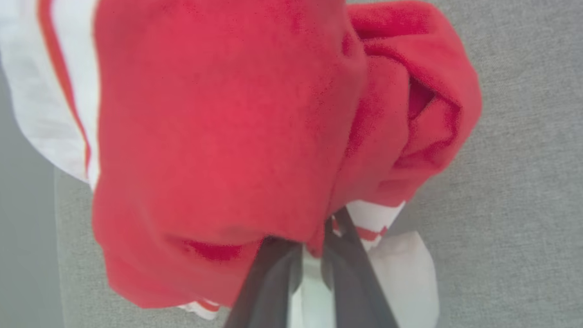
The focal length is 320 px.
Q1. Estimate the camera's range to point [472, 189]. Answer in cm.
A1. 15.8 cm

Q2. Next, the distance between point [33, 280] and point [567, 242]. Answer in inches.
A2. 28.9 in

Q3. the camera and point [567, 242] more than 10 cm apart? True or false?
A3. True

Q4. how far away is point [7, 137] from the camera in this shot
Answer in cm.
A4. 57.1 cm

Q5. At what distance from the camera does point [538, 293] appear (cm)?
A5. 14.3 cm

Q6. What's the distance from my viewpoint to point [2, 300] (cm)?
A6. 50.4 cm

